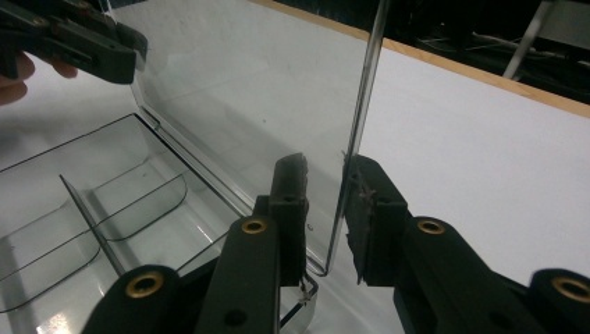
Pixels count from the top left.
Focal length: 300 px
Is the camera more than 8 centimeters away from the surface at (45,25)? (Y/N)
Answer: Y
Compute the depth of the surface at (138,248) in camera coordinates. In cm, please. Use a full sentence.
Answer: The surface at (138,248) appears at a camera distance of 18.8 centimeters.
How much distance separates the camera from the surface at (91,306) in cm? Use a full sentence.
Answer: From the look of it, the surface at (91,306) is 16.4 centimeters from the camera.
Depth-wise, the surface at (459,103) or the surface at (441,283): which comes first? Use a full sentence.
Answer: When the surface at (459,103) and the surface at (441,283) are compared by distance to the camera, the closer is the surface at (441,283).
